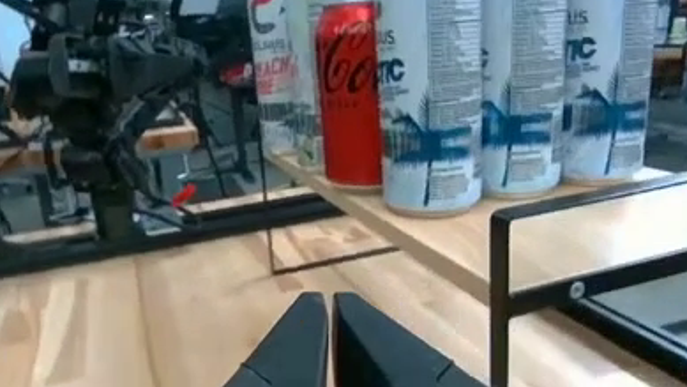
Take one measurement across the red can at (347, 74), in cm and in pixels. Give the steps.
Actual span ≈ 11.5 cm
Edge pixels: (344, 3), (352, 186)
Apparent span = sqrt((352 - 344)^2 + (186 - 3)^2) = 183 px
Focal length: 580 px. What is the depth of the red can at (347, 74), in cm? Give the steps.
Distance = focal length * actual span / apparent span = 580 * 11.5 / 183 = 36.4 cm
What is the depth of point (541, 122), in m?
0.323
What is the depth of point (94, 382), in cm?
45.3
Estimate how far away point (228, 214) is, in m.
0.797
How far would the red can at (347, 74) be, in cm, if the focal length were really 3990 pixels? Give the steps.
Distance = focal length * actual span / apparent span = 3990 * 11.5 / 183 = 250.7 cm
